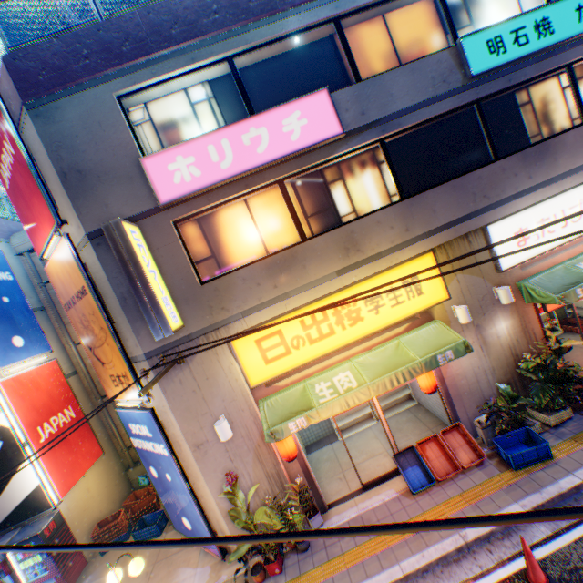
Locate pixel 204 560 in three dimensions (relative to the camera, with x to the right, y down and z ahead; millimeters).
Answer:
(-2336, 7229, 7828)

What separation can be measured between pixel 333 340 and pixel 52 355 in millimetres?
11458

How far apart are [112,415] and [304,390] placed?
10.4 m

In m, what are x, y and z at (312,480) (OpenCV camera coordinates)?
(0.56, 4.98, 7.68)

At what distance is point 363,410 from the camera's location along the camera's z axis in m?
10.6

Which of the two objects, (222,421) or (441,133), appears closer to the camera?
(222,421)

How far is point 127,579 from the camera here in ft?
27.1

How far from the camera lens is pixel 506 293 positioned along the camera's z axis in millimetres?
7492

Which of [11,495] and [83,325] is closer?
[83,325]

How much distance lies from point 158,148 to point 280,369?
6248mm

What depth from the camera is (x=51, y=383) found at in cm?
1091

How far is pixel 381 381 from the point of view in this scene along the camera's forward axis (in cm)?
667

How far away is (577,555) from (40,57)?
46.6 feet

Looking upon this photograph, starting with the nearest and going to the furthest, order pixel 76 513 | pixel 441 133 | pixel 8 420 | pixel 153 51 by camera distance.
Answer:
pixel 153 51, pixel 441 133, pixel 8 420, pixel 76 513

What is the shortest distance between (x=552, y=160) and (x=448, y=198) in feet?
9.93

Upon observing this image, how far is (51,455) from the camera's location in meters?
9.73

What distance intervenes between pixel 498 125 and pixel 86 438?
17585 millimetres

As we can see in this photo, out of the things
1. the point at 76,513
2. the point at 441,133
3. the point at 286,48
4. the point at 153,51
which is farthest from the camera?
the point at 76,513

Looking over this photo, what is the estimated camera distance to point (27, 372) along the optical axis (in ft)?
33.4

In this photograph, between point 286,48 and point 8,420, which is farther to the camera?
point 8,420

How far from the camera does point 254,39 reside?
6703 mm

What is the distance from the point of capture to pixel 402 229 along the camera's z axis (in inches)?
287

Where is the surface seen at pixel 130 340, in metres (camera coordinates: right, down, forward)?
(-3.88, 1.17, 7.03)
